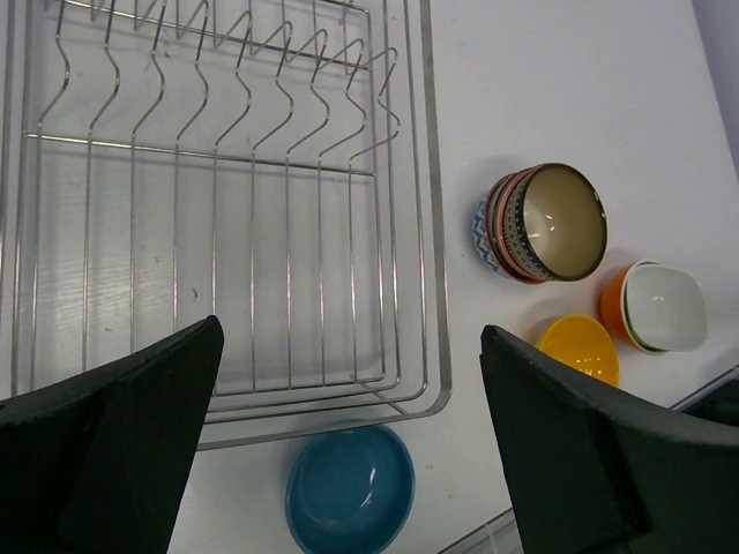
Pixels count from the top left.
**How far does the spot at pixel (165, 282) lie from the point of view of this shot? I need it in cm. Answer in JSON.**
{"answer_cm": 36.8}

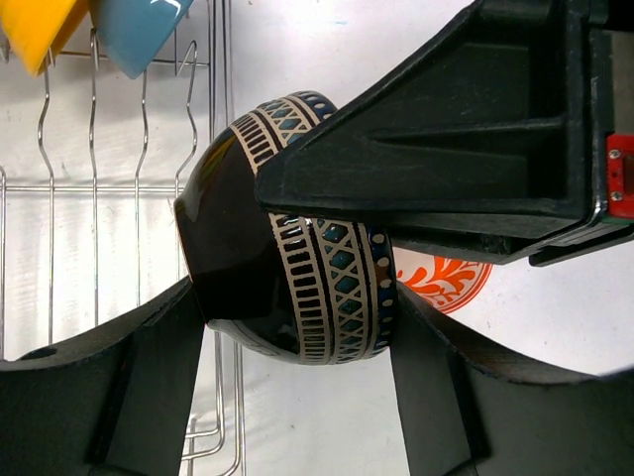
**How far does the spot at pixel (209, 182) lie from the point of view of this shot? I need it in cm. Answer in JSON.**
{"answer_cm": 13.2}

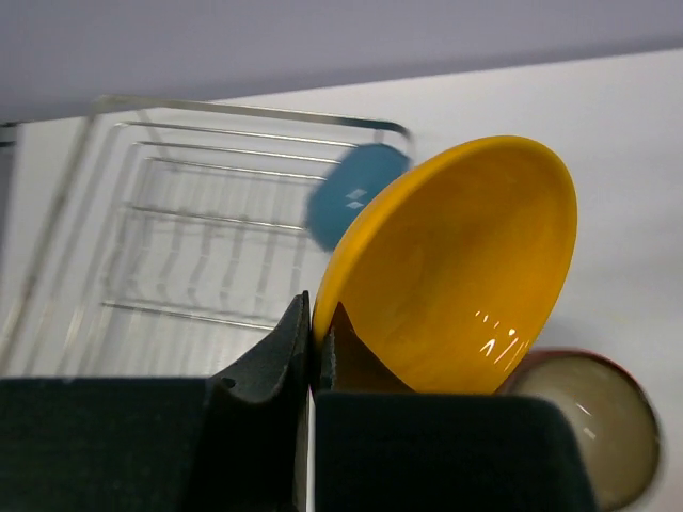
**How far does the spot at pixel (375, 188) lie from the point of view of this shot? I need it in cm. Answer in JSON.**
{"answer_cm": 33.8}

